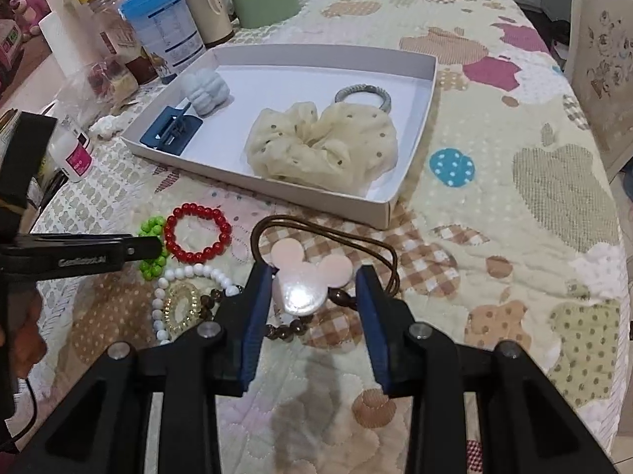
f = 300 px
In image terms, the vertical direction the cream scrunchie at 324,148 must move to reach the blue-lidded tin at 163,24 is up.
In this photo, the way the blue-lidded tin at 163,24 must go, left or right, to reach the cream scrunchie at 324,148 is right.
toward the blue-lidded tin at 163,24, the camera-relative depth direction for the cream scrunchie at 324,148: farther
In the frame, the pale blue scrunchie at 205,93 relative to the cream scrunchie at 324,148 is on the left.
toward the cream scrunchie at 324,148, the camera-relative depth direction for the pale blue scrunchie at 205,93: closer
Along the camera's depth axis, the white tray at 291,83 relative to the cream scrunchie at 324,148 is farther.
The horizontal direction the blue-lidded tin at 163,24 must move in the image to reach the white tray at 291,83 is right.
